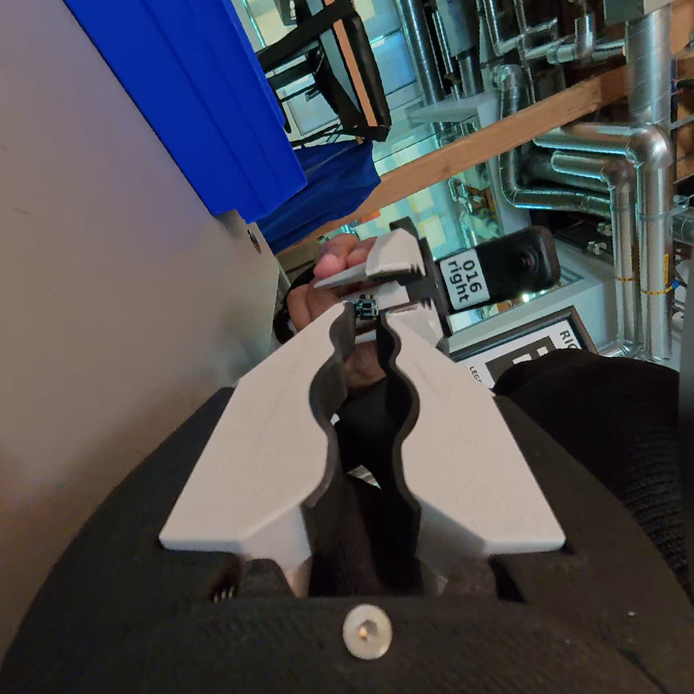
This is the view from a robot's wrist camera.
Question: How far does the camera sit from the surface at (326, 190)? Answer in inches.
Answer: 78.0

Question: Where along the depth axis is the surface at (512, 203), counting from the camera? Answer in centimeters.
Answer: 387.2

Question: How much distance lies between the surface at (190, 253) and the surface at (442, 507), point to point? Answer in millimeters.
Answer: 309

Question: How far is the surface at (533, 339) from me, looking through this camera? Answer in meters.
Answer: 0.870

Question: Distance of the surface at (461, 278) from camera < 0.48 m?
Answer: Yes.

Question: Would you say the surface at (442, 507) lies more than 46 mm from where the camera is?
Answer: Yes.

